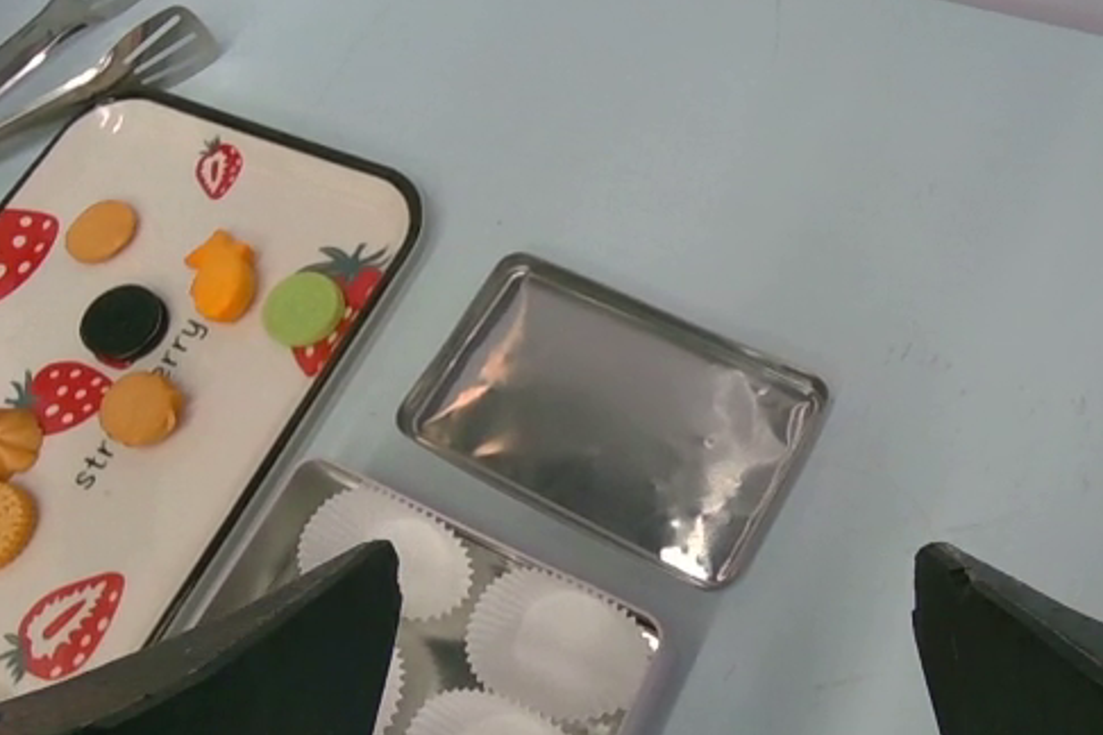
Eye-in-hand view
Prompt: To tow the green disc closer to the centre of the photo, which side of it should the rope be tied to, right or left? Return JSON.
Response: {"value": "right"}

Prompt: False or true: the green disc is not larger than the tray at pixel (636,425) in real life? Return JSON.
Response: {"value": "true"}

Prompt: Standing equally far from each, which of the tray at pixel (636,425) or the green disc would call for the longer focal length to fill the shot? Return JSON.
Response: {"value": "the green disc"}

